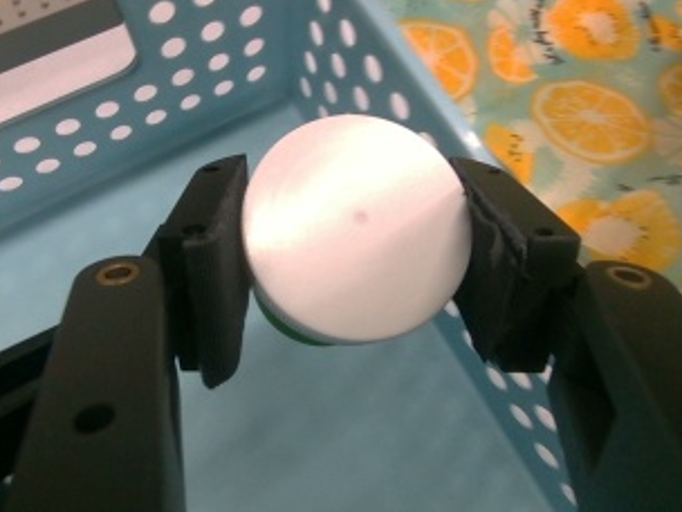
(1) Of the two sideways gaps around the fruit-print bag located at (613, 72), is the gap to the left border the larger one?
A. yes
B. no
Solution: A.
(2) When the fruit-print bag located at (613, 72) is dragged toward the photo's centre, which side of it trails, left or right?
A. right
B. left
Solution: A.
